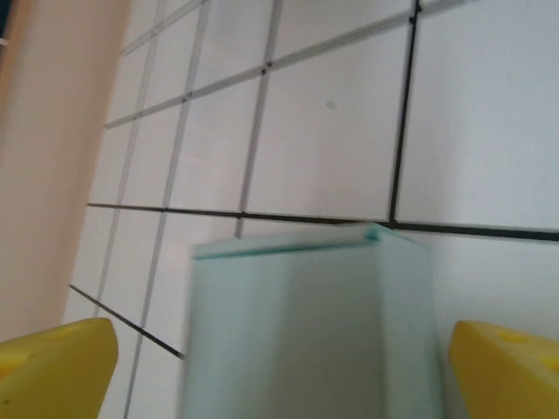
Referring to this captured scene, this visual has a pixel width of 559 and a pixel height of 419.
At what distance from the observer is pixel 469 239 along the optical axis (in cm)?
12.6

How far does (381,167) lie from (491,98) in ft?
0.161

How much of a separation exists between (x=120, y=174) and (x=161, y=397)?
0.231 meters

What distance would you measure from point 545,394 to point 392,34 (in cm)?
15.7

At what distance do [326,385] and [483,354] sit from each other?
0.157 ft

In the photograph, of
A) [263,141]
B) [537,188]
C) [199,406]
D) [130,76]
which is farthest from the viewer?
[130,76]

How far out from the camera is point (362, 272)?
0.107 m

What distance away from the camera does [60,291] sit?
0.428 m

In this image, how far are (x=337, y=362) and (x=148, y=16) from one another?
44.0cm

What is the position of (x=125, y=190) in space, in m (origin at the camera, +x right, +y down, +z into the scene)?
(-0.157, -0.021, 0.354)

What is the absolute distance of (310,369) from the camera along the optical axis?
0.113 meters

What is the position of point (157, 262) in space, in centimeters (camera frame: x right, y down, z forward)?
(-9.8, 4.1, 28.0)

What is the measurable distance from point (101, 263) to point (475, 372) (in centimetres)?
36.2

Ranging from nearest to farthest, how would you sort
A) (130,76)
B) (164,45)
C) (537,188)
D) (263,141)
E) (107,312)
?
(537,188), (263,141), (107,312), (164,45), (130,76)

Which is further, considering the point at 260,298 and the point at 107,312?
the point at 107,312

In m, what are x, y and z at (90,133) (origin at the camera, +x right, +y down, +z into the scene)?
(-0.246, -0.102, 0.451)

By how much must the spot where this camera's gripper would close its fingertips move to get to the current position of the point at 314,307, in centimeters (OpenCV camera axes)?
(1.1, -0.2, 2.3)

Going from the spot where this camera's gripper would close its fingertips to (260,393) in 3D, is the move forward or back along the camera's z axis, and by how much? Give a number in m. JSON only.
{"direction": "forward", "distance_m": 0.032}

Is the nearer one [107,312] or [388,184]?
[388,184]

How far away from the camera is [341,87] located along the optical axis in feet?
0.597

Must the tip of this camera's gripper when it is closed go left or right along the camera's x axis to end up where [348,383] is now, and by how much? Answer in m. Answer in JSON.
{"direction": "right", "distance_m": 0.020}

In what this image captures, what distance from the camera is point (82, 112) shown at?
445 mm

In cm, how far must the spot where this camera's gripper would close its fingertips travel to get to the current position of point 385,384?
3.2

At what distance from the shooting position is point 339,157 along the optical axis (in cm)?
17.4

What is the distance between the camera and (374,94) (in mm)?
167

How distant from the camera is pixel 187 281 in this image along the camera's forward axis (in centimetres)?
24.6

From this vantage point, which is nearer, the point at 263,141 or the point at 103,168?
the point at 263,141
